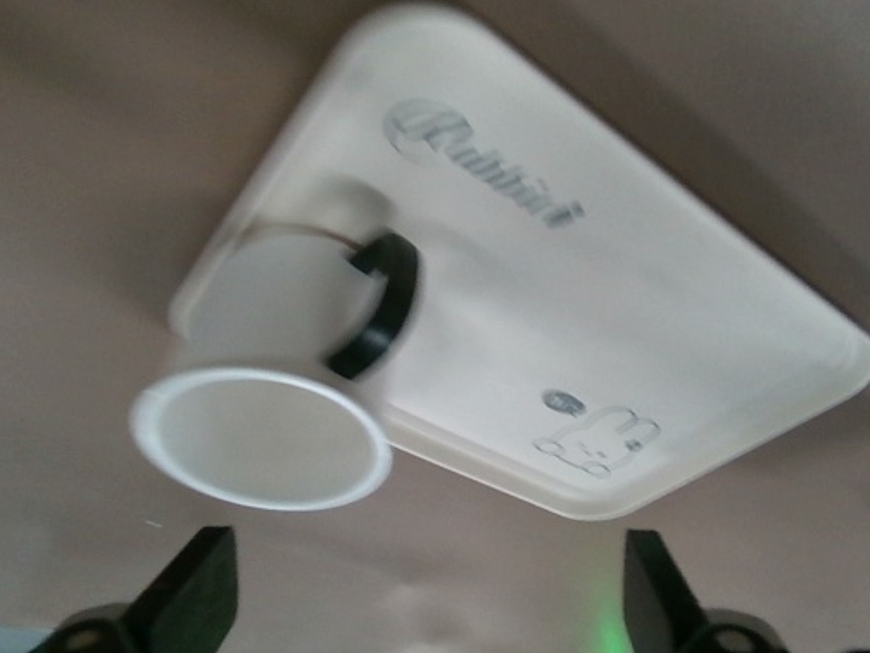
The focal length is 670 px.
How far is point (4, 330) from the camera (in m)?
0.339
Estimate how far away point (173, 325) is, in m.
0.336
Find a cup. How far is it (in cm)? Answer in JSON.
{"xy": [261, 418], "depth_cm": 30.5}
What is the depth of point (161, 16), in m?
0.229
